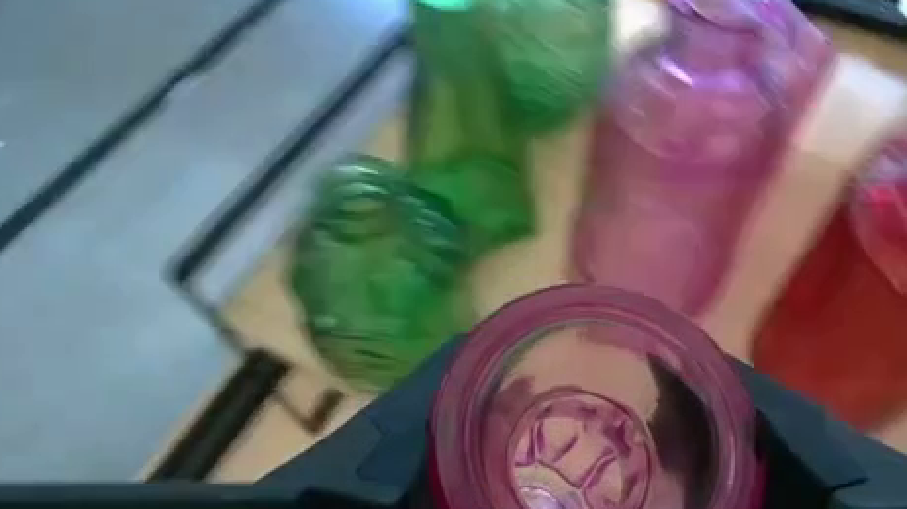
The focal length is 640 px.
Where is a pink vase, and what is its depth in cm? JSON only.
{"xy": [710, 94], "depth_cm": 17.2}
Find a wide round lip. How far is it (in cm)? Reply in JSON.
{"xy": [571, 302], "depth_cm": 7.8}
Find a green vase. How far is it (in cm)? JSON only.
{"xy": [379, 271], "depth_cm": 19.4}
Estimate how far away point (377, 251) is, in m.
0.193
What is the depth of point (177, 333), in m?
1.337
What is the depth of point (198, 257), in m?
0.229
